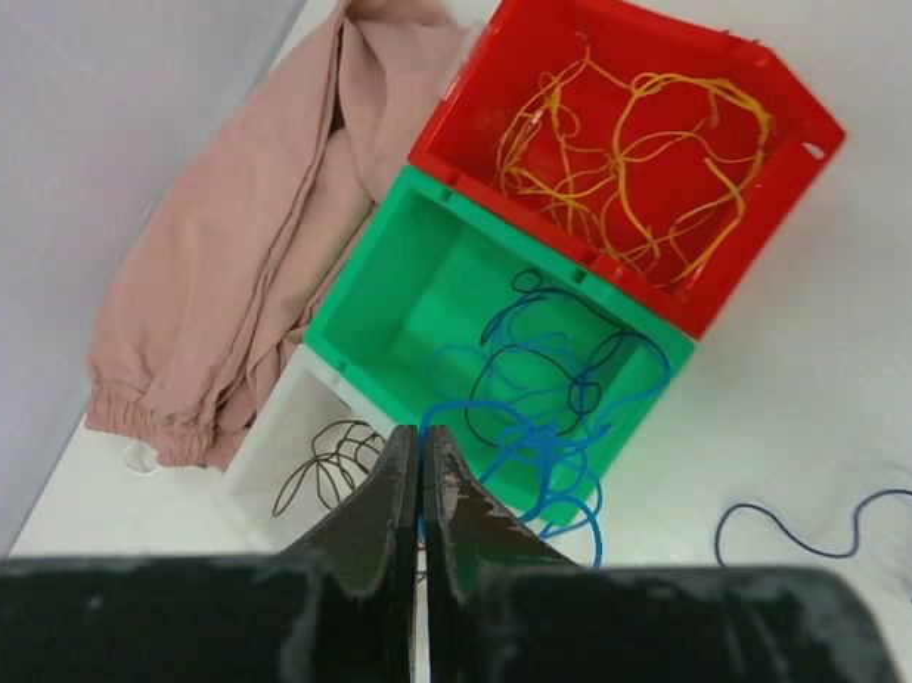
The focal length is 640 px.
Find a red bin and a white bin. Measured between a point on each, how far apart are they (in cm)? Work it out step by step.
Red bin: pixel (800, 140), depth ≈ 29.8 cm
White bin: pixel (276, 443), depth ≈ 40.7 cm
Gap across the image ≈ 31.4 cm
Depth gap = 40.7 − 29.8 = 10.9 cm
Distance = √(gap across the image² + depth gap²) = √(31.4² + 10.9²) = 33.2 cm
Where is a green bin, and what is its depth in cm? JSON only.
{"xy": [381, 303], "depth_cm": 40.2}
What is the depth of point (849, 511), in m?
0.31
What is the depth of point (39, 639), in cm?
3.1
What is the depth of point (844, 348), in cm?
31.7
